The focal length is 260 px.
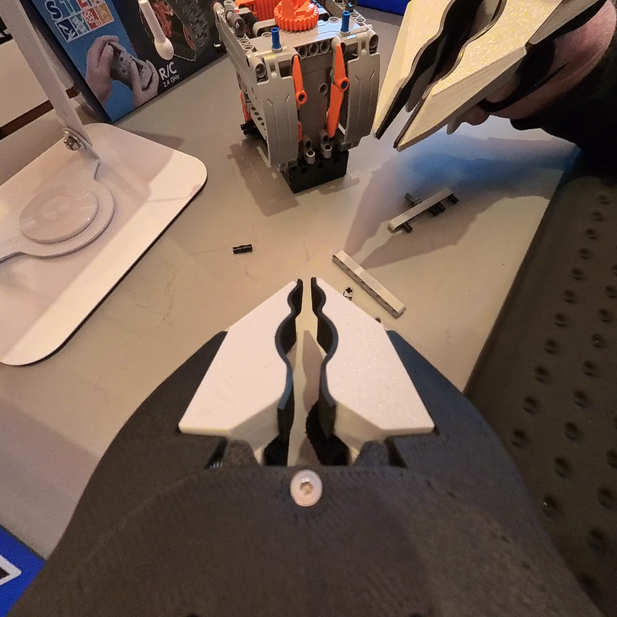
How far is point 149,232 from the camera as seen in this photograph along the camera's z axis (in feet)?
0.733

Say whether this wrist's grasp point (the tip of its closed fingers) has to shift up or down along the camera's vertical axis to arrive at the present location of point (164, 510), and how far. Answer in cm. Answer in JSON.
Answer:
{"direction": "down", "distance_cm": 5.2}

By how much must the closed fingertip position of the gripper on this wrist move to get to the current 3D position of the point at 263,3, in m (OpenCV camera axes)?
(-0.034, -0.212, 0.041)

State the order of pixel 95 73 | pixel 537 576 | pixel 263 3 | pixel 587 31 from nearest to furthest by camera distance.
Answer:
1. pixel 537 576
2. pixel 587 31
3. pixel 263 3
4. pixel 95 73

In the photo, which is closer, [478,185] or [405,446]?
[405,446]

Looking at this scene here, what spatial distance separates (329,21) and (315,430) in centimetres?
27.3

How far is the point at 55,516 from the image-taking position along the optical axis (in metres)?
0.150

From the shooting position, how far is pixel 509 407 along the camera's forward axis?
6.06 inches

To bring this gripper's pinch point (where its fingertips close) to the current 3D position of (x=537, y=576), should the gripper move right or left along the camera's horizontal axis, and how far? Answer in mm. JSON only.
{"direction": "right", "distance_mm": 36}

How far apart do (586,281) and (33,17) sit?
46.7 cm

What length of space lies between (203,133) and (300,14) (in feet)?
0.506

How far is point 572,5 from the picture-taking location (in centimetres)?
11.7

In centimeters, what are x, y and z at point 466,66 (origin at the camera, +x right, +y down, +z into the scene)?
(7.7, -11.7, 12.5)

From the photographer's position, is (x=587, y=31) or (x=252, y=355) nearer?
(x=252, y=355)

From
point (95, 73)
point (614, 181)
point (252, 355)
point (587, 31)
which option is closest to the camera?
point (252, 355)

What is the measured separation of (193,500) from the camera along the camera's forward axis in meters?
0.047

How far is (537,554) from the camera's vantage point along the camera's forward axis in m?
0.044

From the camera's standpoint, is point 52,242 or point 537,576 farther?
point 52,242

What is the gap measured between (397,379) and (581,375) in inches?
6.55

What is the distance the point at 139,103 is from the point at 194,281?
0.805 ft

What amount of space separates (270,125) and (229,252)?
98 mm

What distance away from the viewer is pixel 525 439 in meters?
0.147

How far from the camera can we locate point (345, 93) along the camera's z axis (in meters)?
0.193

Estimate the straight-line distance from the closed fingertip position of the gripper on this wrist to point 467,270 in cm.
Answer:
14.4

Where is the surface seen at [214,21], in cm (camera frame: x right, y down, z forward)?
(-11.0, -33.4, 30.1)

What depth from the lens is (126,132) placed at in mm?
272

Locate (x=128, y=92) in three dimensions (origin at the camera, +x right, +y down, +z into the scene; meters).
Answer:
(-0.193, -0.231, 0.277)
